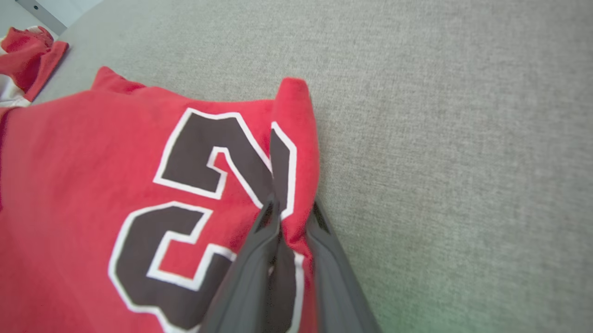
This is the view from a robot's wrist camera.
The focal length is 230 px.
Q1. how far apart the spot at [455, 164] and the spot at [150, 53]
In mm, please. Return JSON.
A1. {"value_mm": 234}

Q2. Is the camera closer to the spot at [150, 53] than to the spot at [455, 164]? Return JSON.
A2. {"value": false}

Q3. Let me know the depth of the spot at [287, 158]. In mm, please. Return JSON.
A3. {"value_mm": 79}

